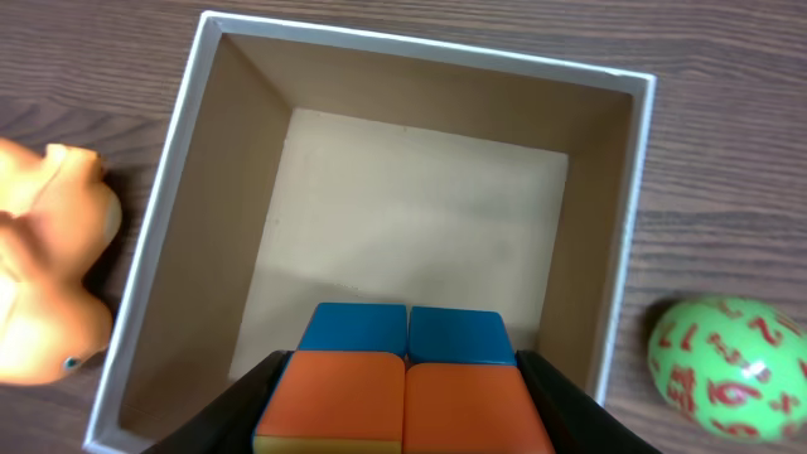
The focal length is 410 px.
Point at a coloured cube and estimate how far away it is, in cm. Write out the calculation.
Pixel: (455, 334)
Edge pixels: (409, 334), (507, 337)
Span in the image = sqrt((507 - 409)^2 + (337 - 334)^2) = 98 px
Actual span: about 2.1 cm
Depth = focal length * actual span / span in the image = 410 * 2.1 / 98 = 8.8 cm
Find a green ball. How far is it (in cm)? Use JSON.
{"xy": [726, 348], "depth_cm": 17.4}
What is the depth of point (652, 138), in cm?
24.5
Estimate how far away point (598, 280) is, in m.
0.15
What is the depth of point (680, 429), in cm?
22.6
